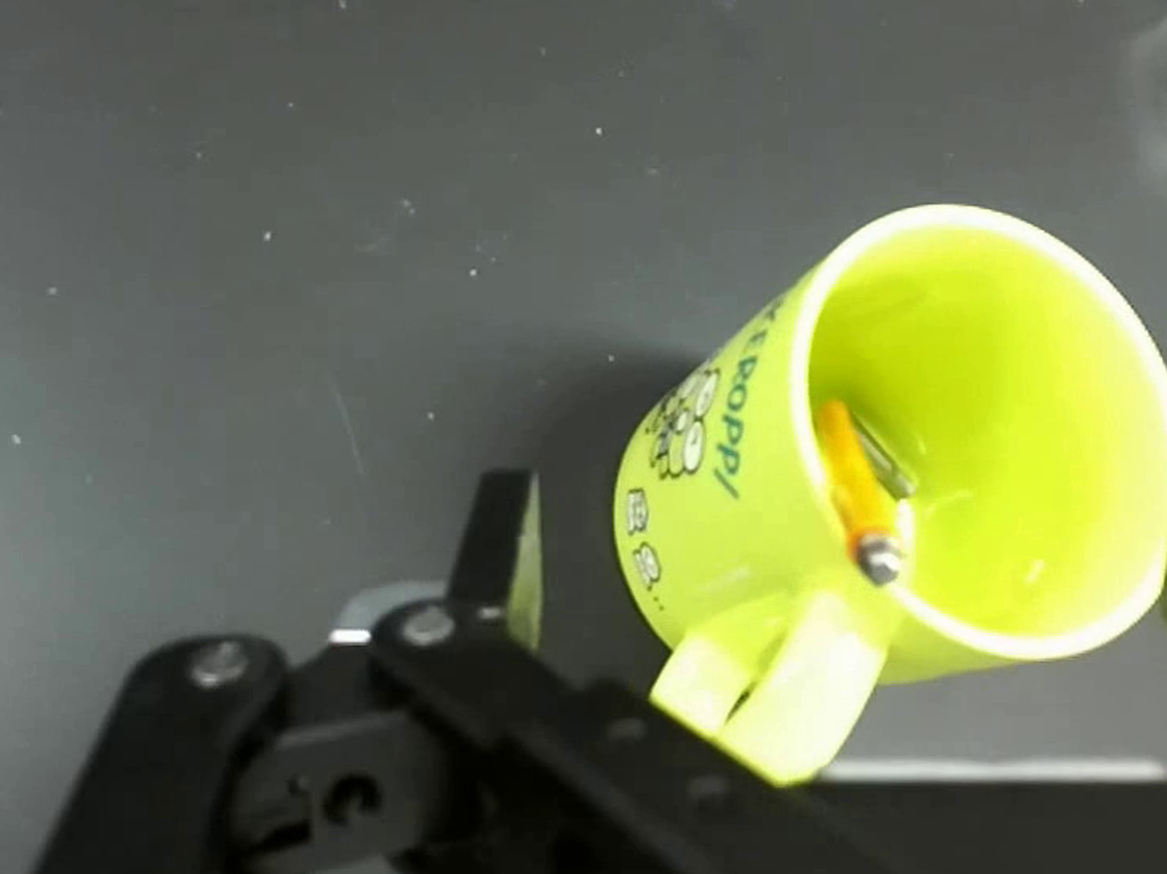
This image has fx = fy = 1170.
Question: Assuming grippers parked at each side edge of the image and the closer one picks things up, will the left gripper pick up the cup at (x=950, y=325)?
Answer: No

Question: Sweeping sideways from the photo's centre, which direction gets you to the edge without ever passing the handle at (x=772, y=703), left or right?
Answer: Left

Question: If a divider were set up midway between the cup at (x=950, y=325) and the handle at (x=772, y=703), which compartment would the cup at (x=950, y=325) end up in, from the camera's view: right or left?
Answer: Right

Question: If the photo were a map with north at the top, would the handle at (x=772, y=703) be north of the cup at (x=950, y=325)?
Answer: No

